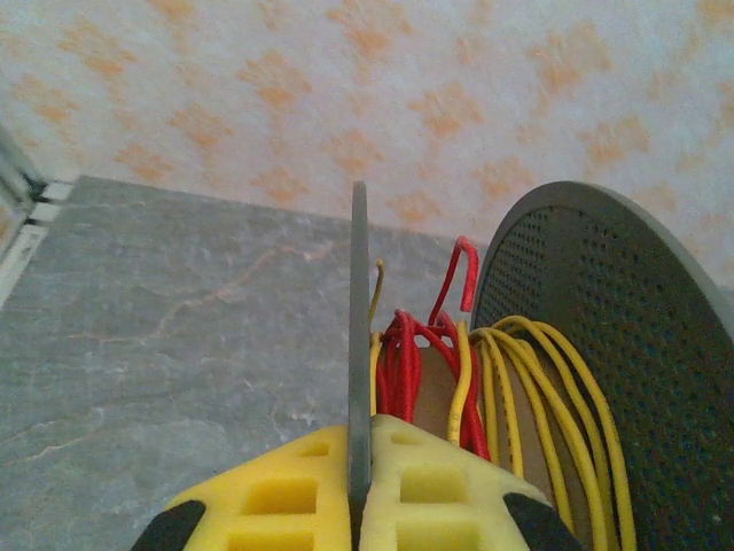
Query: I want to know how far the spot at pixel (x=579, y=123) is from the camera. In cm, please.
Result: 36.4 cm.
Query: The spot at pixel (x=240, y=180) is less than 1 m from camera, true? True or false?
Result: True.
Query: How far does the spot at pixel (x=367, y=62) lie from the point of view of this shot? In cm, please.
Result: 34.0 cm.
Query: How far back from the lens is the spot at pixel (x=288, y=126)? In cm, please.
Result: 40.3 cm.
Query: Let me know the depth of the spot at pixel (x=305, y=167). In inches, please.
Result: 17.4 in.
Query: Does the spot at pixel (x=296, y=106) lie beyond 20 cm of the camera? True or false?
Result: True.
